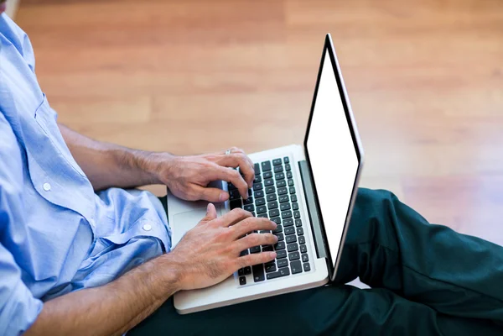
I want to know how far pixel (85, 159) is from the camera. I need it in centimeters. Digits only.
125.9

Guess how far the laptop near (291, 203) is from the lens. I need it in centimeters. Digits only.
122.5

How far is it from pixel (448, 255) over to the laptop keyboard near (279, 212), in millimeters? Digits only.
262

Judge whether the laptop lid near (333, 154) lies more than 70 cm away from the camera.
Yes

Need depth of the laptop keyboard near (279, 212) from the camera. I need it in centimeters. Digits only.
121.9

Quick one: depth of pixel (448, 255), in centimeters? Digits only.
115.6

